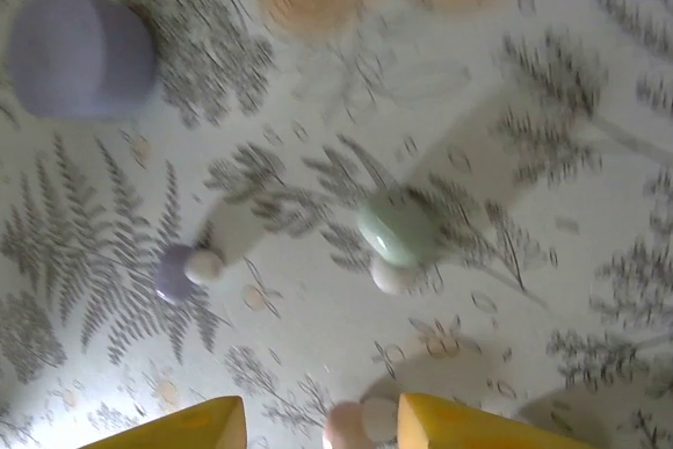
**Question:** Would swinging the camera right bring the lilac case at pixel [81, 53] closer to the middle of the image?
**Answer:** no

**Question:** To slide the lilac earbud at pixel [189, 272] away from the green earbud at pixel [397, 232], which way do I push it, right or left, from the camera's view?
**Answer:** left

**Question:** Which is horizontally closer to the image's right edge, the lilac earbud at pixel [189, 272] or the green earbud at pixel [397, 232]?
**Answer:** the green earbud

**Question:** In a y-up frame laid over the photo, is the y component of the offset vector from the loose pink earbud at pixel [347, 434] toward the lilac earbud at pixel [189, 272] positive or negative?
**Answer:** positive

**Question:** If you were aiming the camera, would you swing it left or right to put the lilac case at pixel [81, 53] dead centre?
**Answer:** left

